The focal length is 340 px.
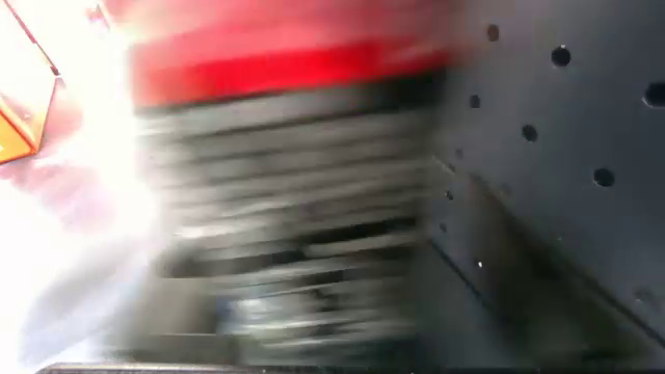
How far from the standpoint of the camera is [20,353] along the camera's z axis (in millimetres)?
183

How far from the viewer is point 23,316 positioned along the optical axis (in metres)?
0.198

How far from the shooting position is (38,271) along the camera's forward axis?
222mm

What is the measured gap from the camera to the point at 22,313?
19.9 centimetres

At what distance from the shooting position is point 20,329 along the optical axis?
7.55 inches

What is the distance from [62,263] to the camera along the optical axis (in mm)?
228

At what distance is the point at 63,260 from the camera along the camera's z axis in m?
0.231

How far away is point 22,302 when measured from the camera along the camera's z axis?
0.204 metres
